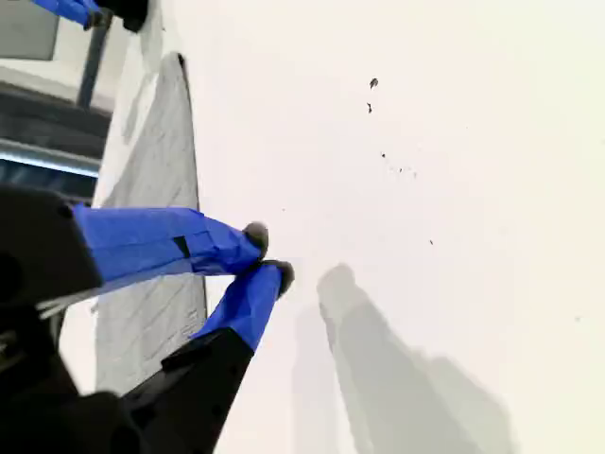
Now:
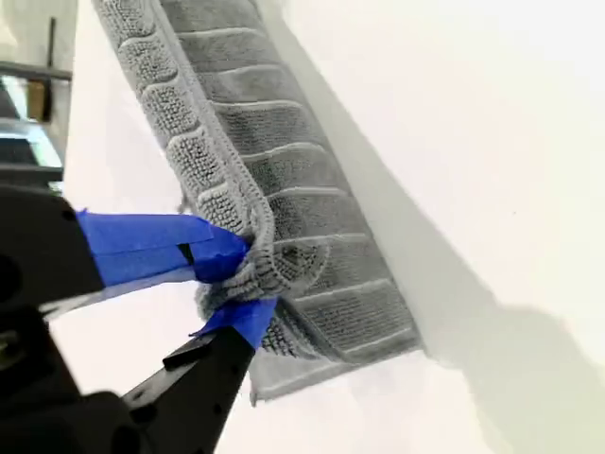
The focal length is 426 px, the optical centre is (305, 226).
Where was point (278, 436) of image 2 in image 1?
out of view
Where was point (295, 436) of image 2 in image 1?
out of view
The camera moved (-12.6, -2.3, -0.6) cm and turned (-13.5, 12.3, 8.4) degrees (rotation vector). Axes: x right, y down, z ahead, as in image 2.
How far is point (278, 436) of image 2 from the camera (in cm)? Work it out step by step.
Same point in image 1: out of view, so can't triangulate
Depth by eye ≈ 28.3 cm
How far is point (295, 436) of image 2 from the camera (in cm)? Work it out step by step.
Same point in image 1: out of view, so can't triangulate
Depth by eye ≈ 27.2 cm
